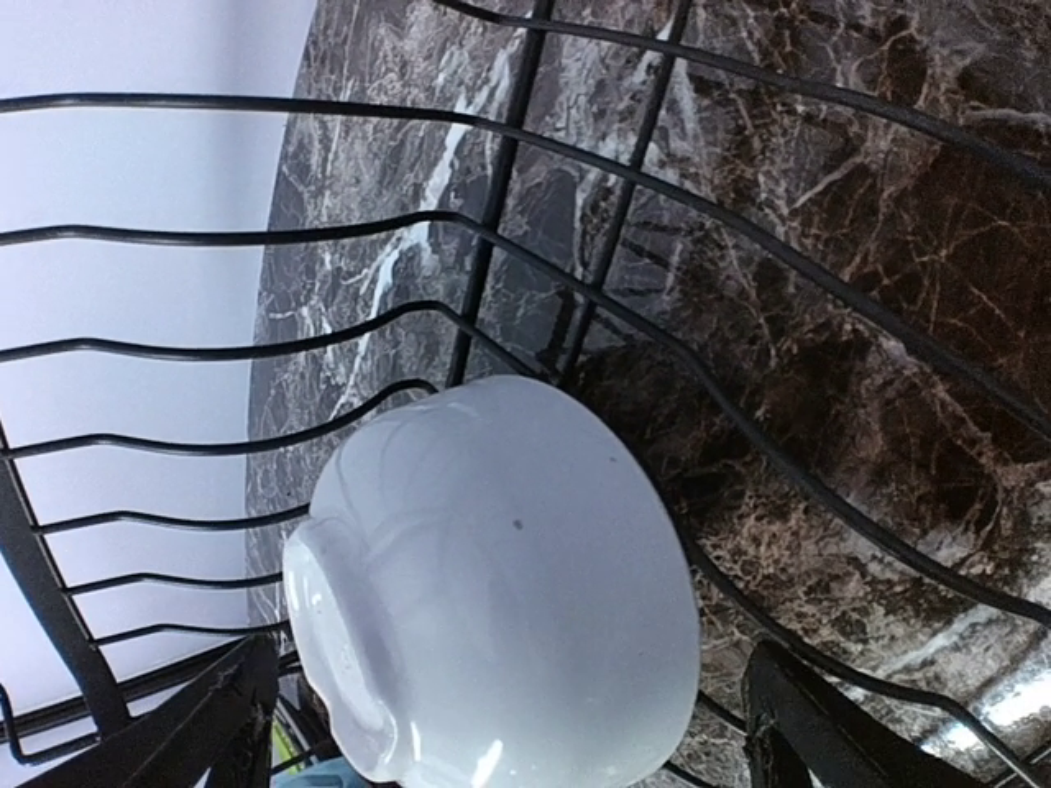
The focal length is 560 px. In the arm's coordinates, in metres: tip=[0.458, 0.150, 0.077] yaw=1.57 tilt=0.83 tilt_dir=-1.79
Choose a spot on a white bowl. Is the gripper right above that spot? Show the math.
White bowl: pixel (490, 590)
Where the gripper would land: (512, 680)
Gap right in the image ≈ 0.004 m
Gap up in the image ≈ 0.027 m
Image right, in the arm's axes = (cos(yaw), sin(yaw)) = (cos(1.57), sin(1.57)) = (0.001, 1.000)
Image up, in the arm's axes = (-sin(yaw), cos(yaw)) = (-1.000, 0.001)
Move = gap right × image right + gap up × image up = 0.004 × (0.001, 1.000) + 0.027 × (-1.000, 0.001) = (-0.027, 0.004) m
Target = tip + move = (0.458, 0.150) + (-0.027, 0.004) = (0.431, 0.154) m
Distance to move = √((-0.027)² + 0.004²) = 0.027 m
Lined up (within 0.02 m)? 0.027 ≥ 0.02, so no
